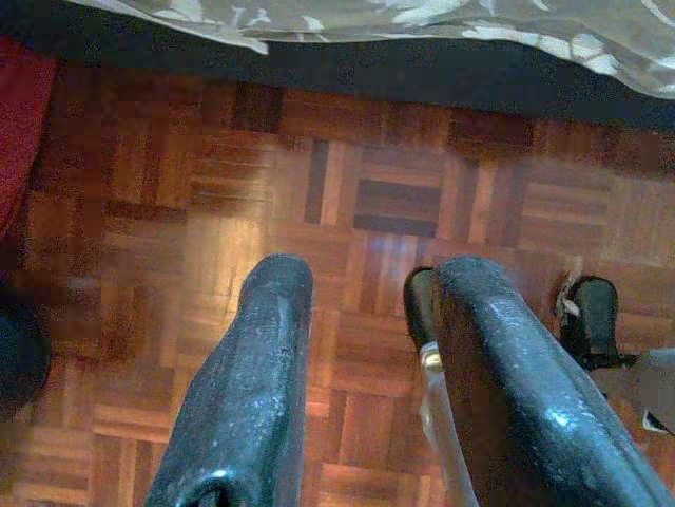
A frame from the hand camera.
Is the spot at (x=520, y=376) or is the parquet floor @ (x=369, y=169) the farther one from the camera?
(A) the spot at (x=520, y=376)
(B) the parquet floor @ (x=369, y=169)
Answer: B
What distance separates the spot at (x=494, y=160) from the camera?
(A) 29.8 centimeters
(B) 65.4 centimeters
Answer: B
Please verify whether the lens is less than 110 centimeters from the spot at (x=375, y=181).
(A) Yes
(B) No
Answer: A
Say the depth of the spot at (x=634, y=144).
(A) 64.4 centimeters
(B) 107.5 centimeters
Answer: A
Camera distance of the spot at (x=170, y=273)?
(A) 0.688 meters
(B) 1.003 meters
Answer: A
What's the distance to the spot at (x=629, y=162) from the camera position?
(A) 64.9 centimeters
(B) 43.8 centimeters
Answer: A
